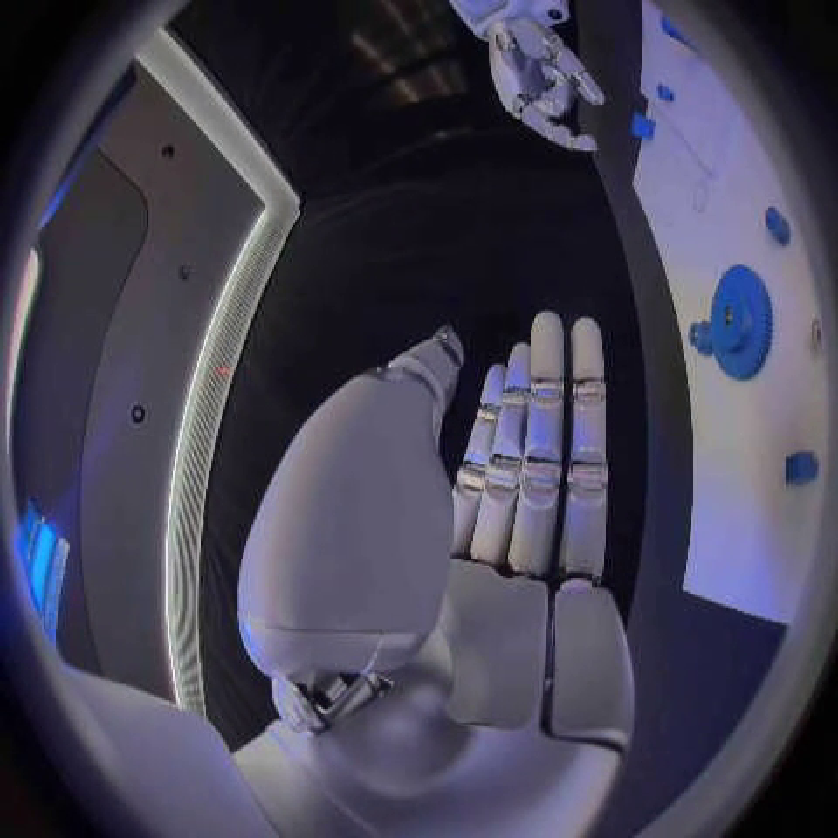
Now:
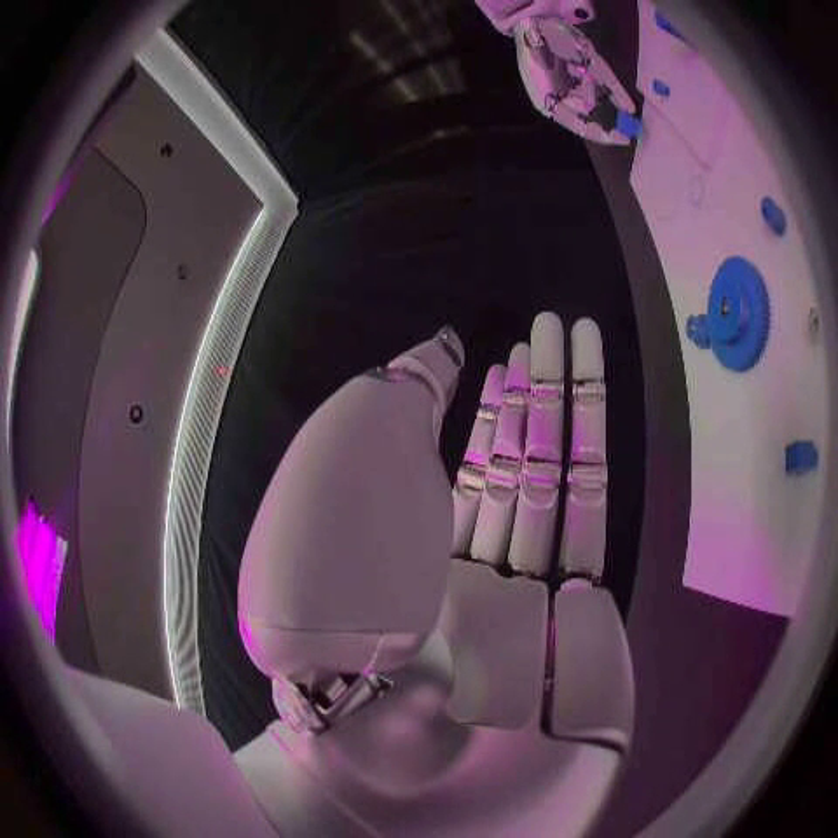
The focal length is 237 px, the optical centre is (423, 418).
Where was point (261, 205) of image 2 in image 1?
[262, 205]
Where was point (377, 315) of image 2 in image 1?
[378, 316]
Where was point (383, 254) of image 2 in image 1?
[384, 254]
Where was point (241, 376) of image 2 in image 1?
[243, 376]
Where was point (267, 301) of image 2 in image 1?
[269, 301]
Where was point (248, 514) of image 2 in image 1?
[249, 514]
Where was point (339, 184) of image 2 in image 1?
[340, 185]
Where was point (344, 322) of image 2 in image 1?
[345, 323]
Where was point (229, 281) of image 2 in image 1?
[231, 282]
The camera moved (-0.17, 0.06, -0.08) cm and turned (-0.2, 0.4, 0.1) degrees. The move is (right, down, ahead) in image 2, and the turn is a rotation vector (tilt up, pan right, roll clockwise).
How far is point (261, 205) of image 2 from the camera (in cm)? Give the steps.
In image 1: (262, 205)
Lens distortion: too large to triangulate
Estimated depth ≈ 93.9 cm
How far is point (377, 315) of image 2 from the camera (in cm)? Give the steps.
In image 1: (378, 316)
Lens distortion: too large to triangulate
Estimated depth ≈ 63.5 cm
